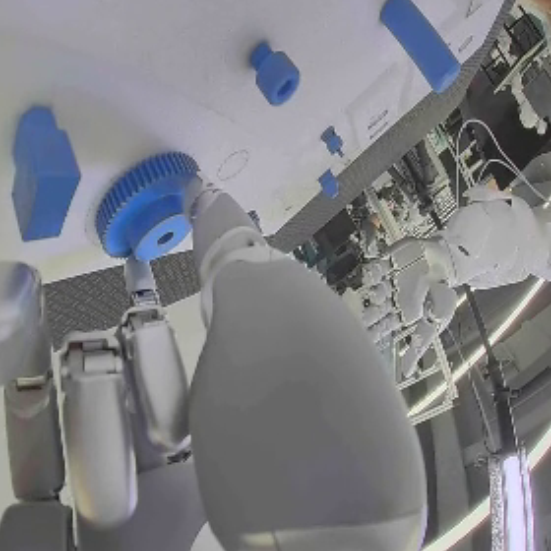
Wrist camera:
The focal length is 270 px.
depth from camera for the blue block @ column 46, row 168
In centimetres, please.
4.4

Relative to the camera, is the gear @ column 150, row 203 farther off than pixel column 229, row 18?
yes

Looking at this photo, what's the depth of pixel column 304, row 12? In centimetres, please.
8.1

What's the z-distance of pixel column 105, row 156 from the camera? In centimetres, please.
8.3

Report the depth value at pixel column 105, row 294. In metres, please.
0.188

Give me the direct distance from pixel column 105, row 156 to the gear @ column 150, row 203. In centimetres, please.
3.0

